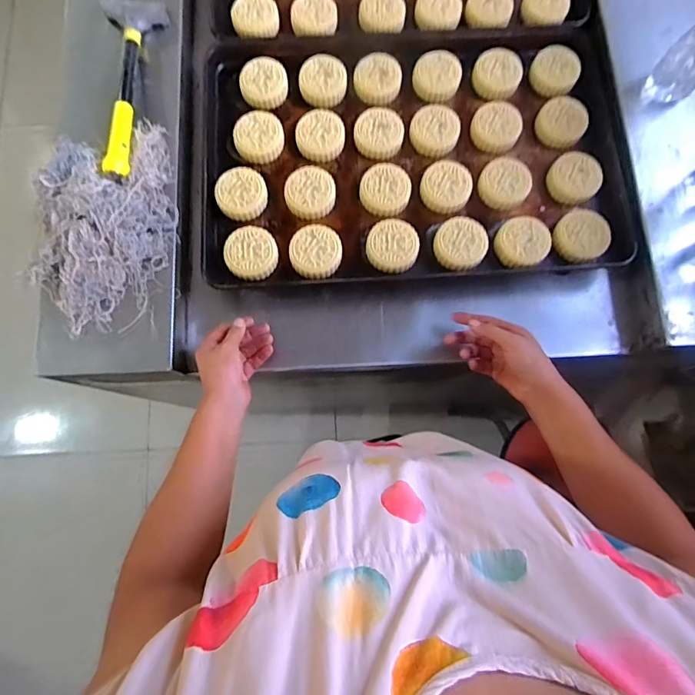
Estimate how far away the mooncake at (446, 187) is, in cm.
64.4
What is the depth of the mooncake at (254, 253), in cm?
61.3
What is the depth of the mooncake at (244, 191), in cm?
63.5
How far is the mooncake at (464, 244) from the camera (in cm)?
62.3
